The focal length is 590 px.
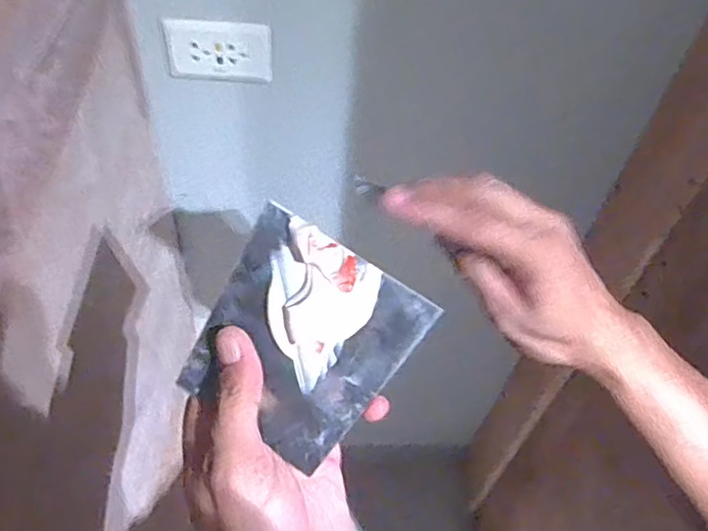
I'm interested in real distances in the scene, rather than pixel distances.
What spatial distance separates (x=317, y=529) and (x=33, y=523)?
275 mm

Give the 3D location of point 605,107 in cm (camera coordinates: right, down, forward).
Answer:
(34.4, -21.6, 81.4)

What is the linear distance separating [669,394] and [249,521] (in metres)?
0.27

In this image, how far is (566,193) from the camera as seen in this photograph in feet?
2.99

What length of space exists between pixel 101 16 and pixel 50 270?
25.5 centimetres

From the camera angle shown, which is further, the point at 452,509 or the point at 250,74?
the point at 452,509

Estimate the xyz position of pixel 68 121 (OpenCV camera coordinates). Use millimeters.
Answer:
(-237, -119, 492)

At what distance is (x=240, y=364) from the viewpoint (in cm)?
27.3

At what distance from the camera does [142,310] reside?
75.9cm

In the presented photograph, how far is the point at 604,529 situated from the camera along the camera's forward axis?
2.892 feet

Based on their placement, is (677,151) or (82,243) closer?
(82,243)

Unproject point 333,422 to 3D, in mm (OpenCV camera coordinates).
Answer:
(-10, 74, 278)

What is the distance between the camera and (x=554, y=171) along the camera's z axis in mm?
906

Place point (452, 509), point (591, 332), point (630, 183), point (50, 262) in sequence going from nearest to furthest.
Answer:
point (591, 332), point (50, 262), point (630, 183), point (452, 509)

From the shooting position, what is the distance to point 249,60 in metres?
0.69

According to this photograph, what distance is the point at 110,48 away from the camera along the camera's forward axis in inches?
22.99

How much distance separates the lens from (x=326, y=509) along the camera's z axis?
0.29 m

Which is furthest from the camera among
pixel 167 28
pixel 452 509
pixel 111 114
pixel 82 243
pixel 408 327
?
pixel 452 509

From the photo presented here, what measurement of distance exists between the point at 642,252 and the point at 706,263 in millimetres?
138

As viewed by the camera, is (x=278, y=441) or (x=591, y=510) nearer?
(x=278, y=441)

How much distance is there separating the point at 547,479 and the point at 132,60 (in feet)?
2.90

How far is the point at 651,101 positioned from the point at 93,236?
2.249 ft

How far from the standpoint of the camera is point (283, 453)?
0.28m
